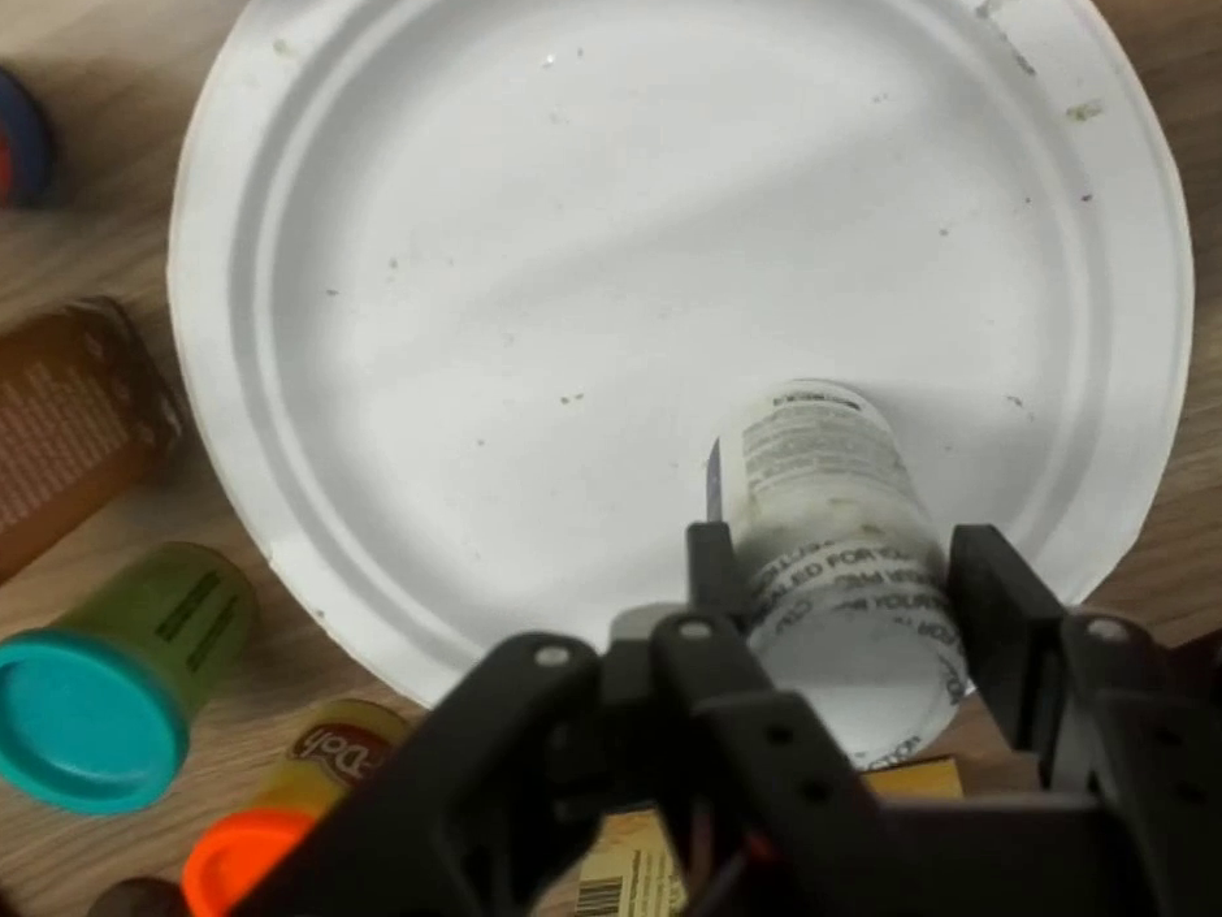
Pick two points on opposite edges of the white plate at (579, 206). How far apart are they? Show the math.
Actual size ~ 21.7 cm
Edge pixels: (180, 342), (1188, 342)
Apparent size = 1188 - 180 = 1008 px
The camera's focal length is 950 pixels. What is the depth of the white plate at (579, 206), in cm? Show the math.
Depth = focal length * actual size / apparent size = 950 * 21.7 / 1008 = 20.5 cm
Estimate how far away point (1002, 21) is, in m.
0.18
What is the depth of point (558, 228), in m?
0.21
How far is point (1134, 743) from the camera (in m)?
0.10
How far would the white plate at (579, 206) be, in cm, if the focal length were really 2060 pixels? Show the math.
Depth = focal length * actual size / apparent size = 2060 * 21.7 / 1008 = 44.3 cm
